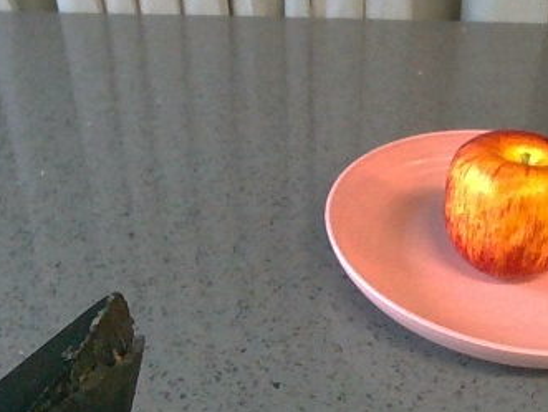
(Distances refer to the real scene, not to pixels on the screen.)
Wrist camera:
The spot at column 353, row 68 lies at a distance from the spot at column 146, row 166 of about 9.3 in.
Comparing the spot at column 275, row 235 with the spot at column 374, row 105, the nearer to the camera is the spot at column 275, row 235.
Along the camera's viewing axis, the spot at column 283, row 161 is 17.8 in out.
The depth at the spot at column 4, row 212 is 16.2 in.
In camera coordinates, the spot at column 207, row 164 has a depth of 17.8 in.
Comparing the spot at column 353, row 68 and the spot at column 146, row 166, the more distant object is the spot at column 353, row 68.
